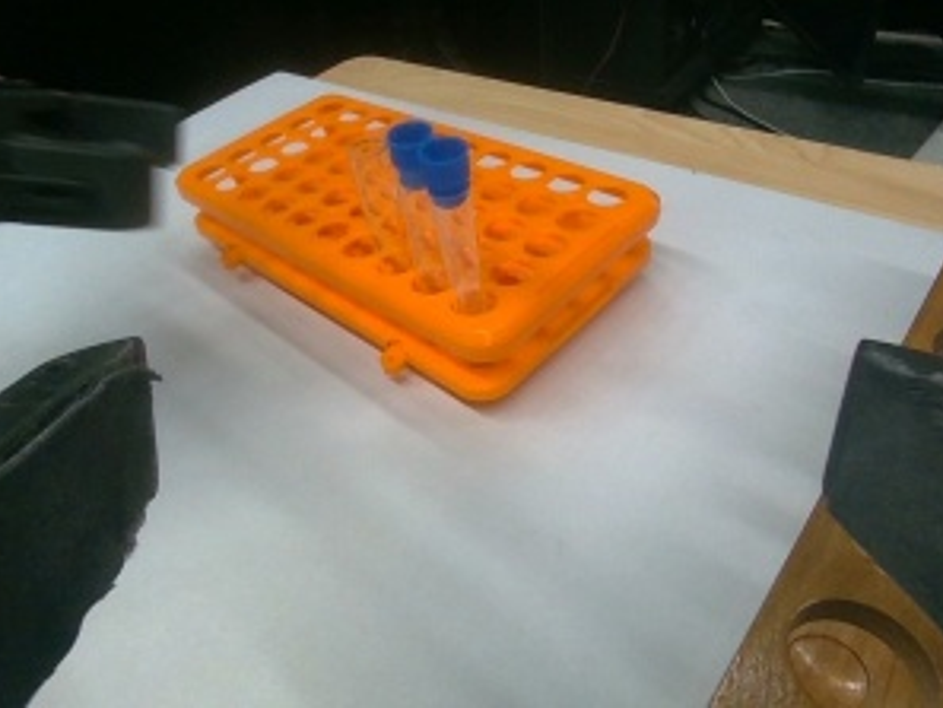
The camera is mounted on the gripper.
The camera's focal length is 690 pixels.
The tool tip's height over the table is 139mm.
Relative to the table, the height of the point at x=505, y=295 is 49mm.
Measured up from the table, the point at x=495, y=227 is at 46mm.
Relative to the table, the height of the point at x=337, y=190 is 47mm.
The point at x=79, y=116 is 131mm above the table.
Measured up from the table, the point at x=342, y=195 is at 44mm.
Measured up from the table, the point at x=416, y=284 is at 46mm.
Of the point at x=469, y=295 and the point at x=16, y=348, the point at x=469, y=295 is higher.
